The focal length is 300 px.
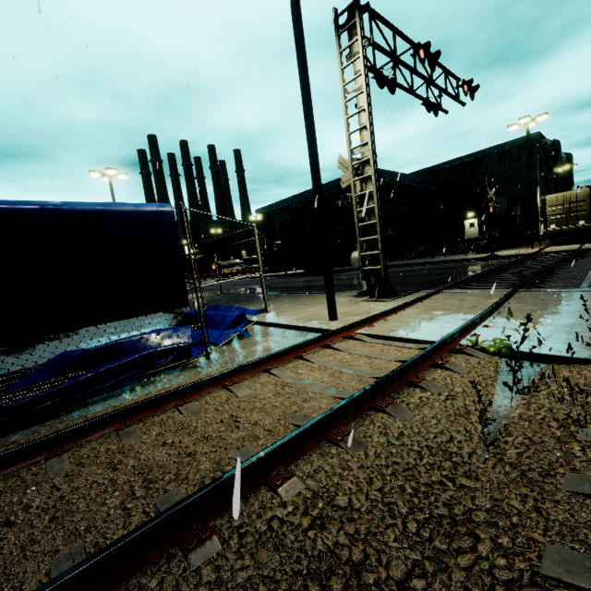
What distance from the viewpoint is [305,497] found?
2150 mm

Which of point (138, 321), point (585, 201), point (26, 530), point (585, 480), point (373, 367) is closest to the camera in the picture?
point (585, 480)

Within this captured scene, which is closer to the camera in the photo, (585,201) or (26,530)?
(26,530)

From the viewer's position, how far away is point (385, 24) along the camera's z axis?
30.6 feet

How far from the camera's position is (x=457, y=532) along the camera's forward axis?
1.85 metres

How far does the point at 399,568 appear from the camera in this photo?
169 cm

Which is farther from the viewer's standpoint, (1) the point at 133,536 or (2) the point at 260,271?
(2) the point at 260,271

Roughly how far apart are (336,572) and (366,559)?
7.7 inches

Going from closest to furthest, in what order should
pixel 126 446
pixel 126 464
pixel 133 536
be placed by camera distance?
1. pixel 133 536
2. pixel 126 464
3. pixel 126 446

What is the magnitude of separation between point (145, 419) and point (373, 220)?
831 centimetres

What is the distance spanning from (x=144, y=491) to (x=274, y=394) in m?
1.84

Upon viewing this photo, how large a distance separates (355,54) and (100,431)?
11199 millimetres

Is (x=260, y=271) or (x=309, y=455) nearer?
(x=309, y=455)

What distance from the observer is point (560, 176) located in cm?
5184

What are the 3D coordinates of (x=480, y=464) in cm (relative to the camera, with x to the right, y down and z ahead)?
(152, 139, 242)

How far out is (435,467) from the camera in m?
2.40

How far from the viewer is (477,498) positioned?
2.07 m

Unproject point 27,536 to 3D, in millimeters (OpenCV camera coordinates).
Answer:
(-1922, 1730, 2117)

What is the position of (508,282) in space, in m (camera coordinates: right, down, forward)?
(7.79, -0.49, 10.82)

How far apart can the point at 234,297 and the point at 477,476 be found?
15854 mm

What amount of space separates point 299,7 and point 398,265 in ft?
76.1

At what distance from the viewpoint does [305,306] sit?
10.8 meters

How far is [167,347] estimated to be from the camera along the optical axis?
19.8 feet
